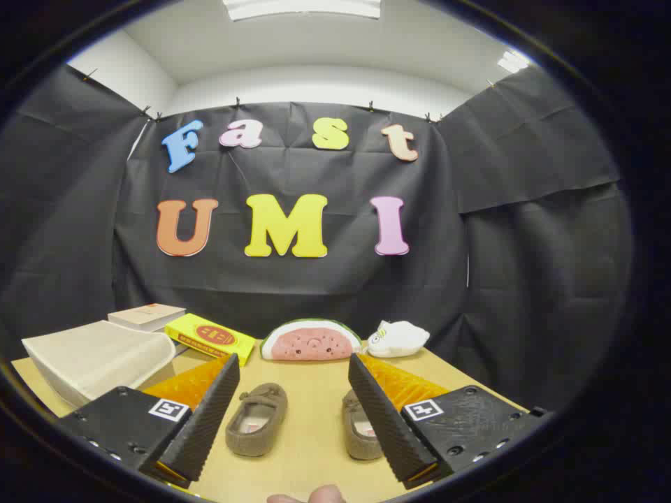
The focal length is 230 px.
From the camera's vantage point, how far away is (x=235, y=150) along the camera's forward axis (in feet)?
3.08

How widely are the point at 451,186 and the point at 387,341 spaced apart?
38.09 inches

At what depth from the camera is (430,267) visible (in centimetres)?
101.4

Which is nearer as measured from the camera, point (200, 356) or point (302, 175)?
point (200, 356)

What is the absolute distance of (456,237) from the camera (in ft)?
3.38

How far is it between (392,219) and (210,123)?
1166 mm

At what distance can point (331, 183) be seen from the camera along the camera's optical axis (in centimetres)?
99.9

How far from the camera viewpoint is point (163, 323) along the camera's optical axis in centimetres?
52.1

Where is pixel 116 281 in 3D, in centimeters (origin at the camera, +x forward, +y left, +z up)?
(71.6, 109.8, -17.7)

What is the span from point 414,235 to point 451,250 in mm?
221

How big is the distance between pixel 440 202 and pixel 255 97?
4.276 ft

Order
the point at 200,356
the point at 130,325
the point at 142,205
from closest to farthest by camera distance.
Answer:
the point at 130,325
the point at 200,356
the point at 142,205

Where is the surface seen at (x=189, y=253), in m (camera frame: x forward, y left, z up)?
(0.852, 0.648, -0.010)

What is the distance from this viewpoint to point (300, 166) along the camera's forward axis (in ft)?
3.22

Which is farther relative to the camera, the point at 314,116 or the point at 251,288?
the point at 314,116

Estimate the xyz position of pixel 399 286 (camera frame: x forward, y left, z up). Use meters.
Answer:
(0.993, -0.296, -0.182)

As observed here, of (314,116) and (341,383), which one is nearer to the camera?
(341,383)

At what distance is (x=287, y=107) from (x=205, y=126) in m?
0.48

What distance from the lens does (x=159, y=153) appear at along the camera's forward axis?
0.86 m

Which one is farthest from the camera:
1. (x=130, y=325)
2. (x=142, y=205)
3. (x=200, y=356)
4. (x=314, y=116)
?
(x=314, y=116)

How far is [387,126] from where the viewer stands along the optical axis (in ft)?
3.58

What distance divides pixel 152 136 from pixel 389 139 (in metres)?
1.41

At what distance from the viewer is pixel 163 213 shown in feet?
2.78
